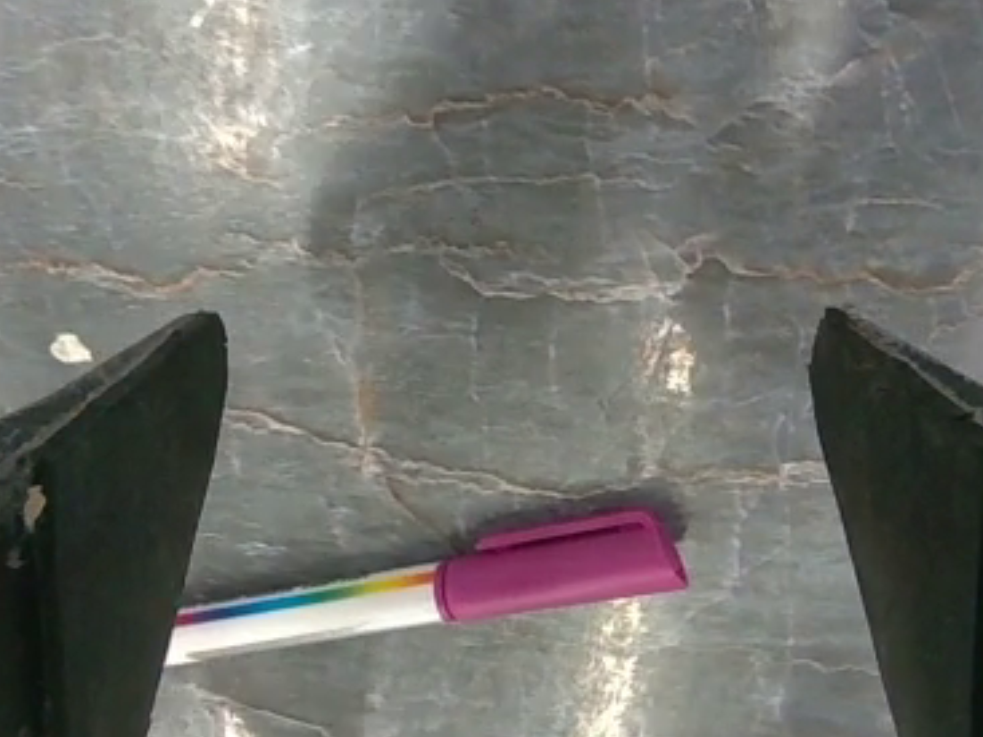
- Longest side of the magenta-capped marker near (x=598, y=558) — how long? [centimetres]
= 4.3
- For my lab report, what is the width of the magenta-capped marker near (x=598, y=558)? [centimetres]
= 1.4
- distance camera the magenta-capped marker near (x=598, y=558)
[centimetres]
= 18.1
